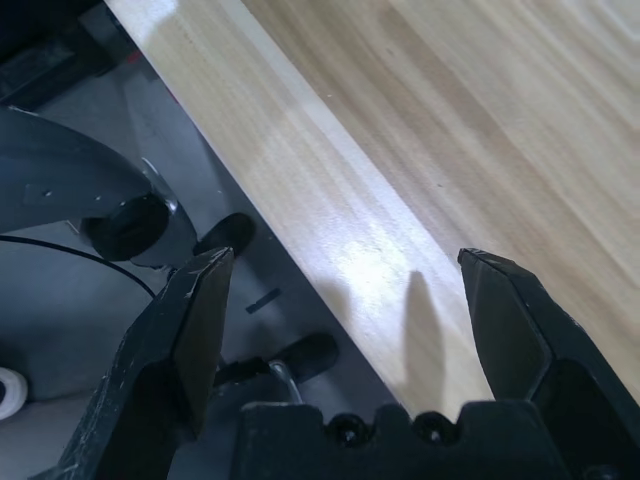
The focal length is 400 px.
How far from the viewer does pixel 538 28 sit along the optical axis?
7.10 inches

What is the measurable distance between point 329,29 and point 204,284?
14.1 cm

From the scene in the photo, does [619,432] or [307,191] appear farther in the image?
[307,191]

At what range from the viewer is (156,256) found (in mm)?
495

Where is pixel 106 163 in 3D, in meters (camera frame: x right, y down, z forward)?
(-0.194, -0.071, 0.365)

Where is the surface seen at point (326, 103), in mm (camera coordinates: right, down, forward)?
(5, -61, 177)

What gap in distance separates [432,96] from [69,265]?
2.642 ft

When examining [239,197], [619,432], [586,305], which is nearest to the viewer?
[619,432]

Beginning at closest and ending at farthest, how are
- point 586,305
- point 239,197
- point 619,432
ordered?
point 619,432 → point 586,305 → point 239,197

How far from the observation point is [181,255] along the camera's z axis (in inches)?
22.34

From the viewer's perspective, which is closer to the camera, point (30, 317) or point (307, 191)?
point (307, 191)

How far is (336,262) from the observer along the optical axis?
0.17m

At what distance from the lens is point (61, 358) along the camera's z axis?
2.409ft

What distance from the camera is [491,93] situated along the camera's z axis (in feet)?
0.58

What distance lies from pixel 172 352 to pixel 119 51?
0.93 meters

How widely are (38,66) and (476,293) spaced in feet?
3.10

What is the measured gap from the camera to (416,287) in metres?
0.16

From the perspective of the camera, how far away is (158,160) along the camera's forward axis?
0.77 m

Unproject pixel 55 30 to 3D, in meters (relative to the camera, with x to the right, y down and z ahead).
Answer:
(-0.519, -0.419, 0.781)

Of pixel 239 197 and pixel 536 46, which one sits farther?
pixel 239 197

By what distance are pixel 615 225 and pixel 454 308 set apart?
7.7 cm

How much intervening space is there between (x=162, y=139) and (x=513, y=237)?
75.0 centimetres

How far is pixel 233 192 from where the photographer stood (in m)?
0.75
